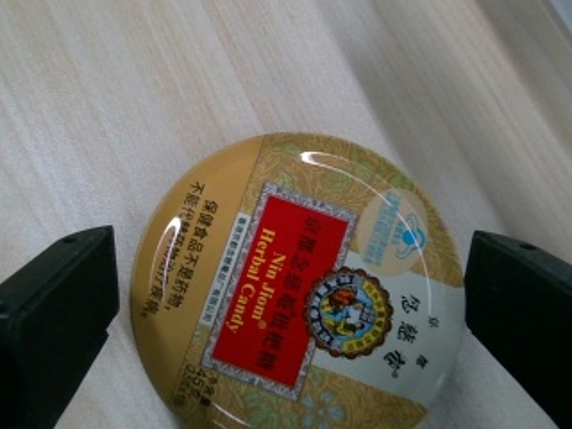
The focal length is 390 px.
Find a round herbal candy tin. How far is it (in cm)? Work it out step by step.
Pixel: (299, 276)
Endpoints: (133, 280), (462, 280)
Apparent span = 462 - 133 = 329 px
Actual span ≈ 6.9 cm
Depth = focal length × actual span / apparent span = 390 × 6.9 / 329 = 8.2 cm
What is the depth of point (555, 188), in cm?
10.6
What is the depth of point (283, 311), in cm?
8.1
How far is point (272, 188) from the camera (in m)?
0.084
